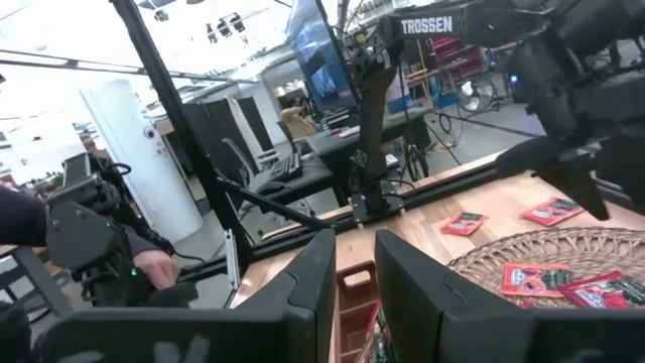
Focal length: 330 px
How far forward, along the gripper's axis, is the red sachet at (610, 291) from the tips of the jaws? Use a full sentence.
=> Moving straight along its axis, the tool tip reaches the level of the red sachet at (610, 291) after 0.21 m.
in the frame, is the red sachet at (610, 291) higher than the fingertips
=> No.
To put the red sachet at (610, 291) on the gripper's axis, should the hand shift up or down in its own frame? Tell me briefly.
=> Go down.
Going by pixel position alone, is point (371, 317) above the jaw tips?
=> No.
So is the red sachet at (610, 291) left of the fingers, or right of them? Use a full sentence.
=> With the gripper as reference, the red sachet at (610, 291) sits to the right.
